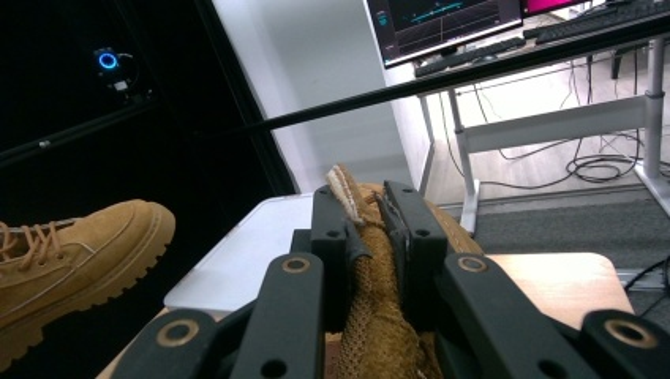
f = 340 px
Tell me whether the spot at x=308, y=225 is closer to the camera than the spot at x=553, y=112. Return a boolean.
True

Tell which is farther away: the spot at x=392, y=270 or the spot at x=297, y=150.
The spot at x=297, y=150.

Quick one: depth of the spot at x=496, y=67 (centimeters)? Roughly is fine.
About 98 cm.

